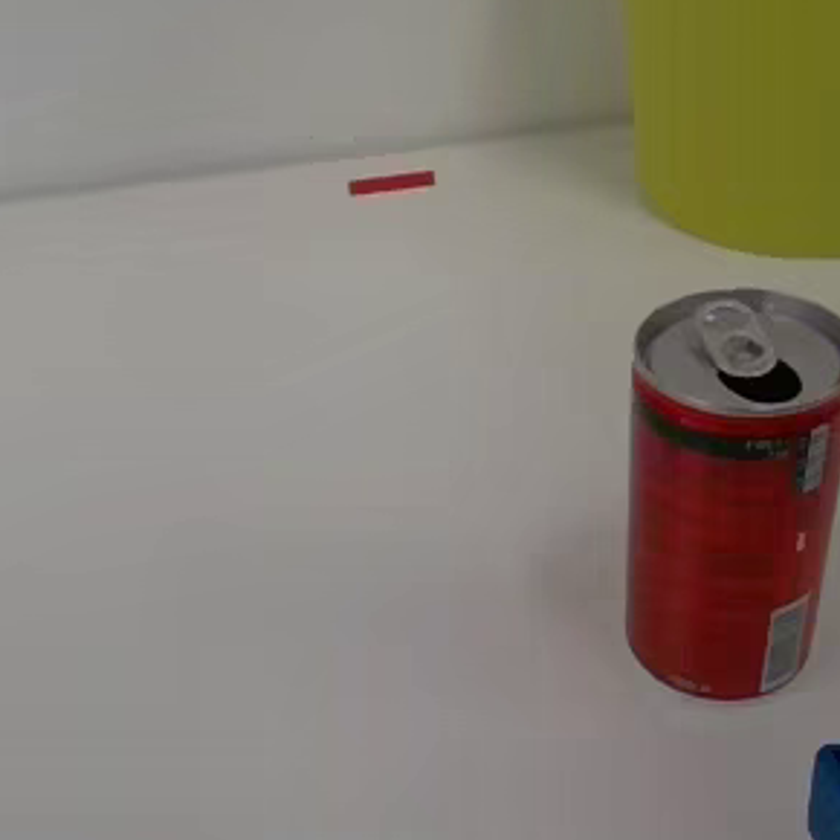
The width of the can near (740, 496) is 5 cm.
